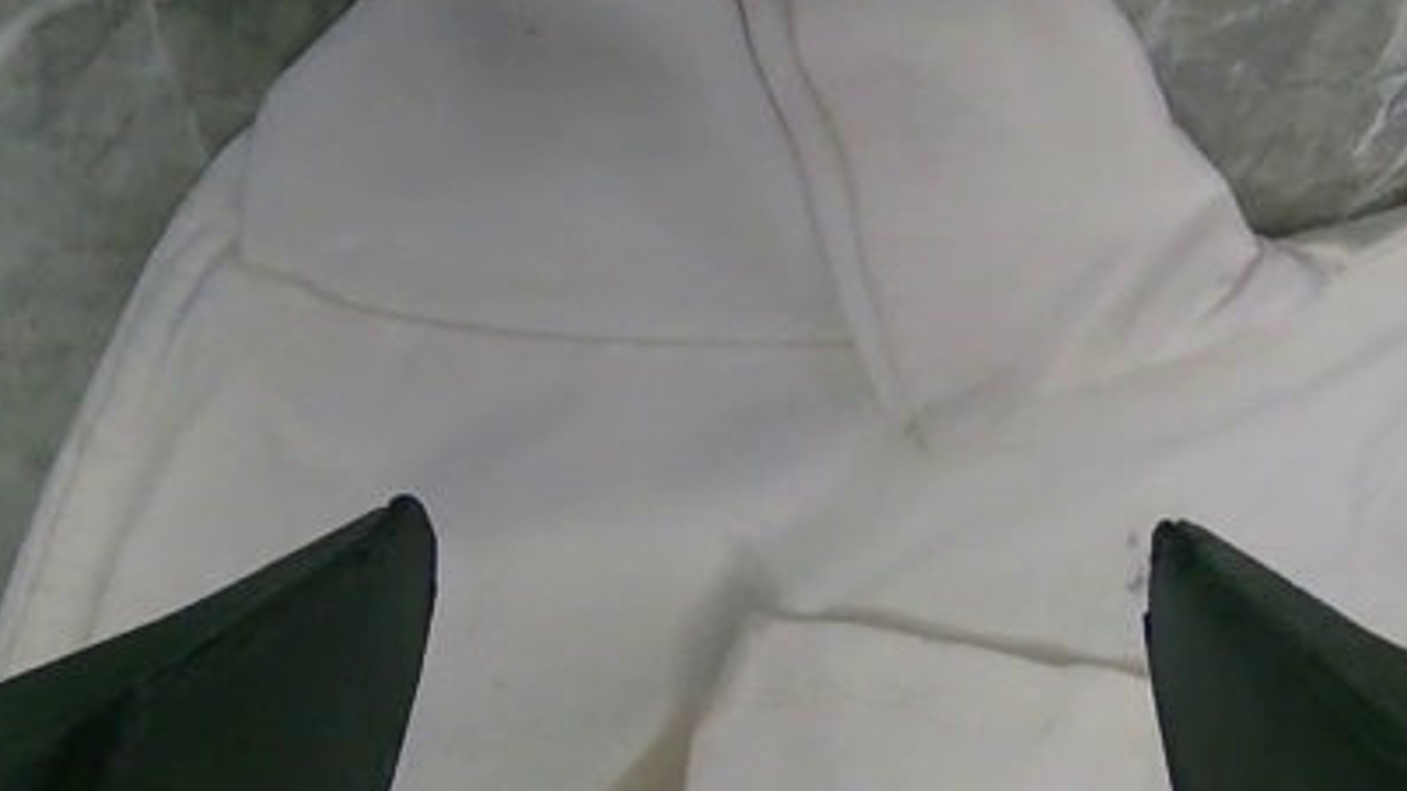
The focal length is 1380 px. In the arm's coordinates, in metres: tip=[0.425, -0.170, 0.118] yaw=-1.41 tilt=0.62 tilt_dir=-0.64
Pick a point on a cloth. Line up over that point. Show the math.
Cloth: pixel (740, 225)
Going straight down, the gripper lands at: (533, 241)
Gap right in the image ≈ 0.037 m
Gap up in the image ≈ -0.003 m
Image right, in the arm's axes = (cos(yaw), sin(yaw)) = (cos(-1.41), sin(-1.41)) = (0.160, -0.987)
Image up, in the arm's axes = (-sin(yaw), cos(yaw)) = (0.987, 0.160)
Move = gap right * image right + gap up * image up = 0.037 * (0.160, -0.987) + (-0.003) * (0.987, 0.160) = (0.003, -0.037) m
New position = tip + move = (0.425, -0.170) + (0.003, -0.037) = (0.428, -0.207) m
Distance to move = sqrt(0.003^2 + (-0.037)^2) = 0.037 m
Already lined up (within 0.02 m)? 0.037 >= 0.02, so no
